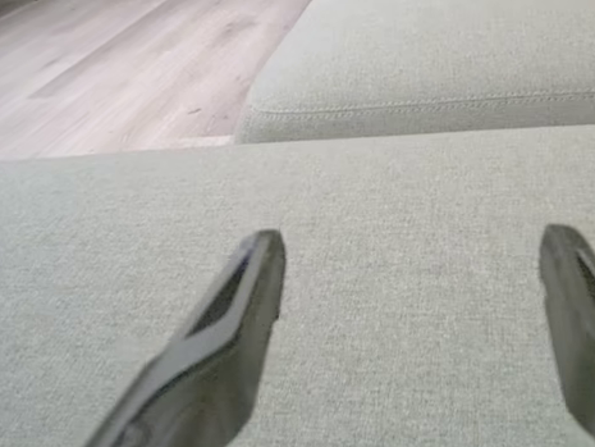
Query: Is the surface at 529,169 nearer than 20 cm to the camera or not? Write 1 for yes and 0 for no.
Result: 0
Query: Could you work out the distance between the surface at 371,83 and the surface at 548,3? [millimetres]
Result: 243 mm.
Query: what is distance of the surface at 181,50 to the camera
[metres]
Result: 2.048 m.
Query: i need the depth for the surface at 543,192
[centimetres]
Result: 35.8 cm.
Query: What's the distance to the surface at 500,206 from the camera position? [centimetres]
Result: 35.4 cm.
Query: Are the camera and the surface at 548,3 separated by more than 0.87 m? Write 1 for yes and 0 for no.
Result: 0
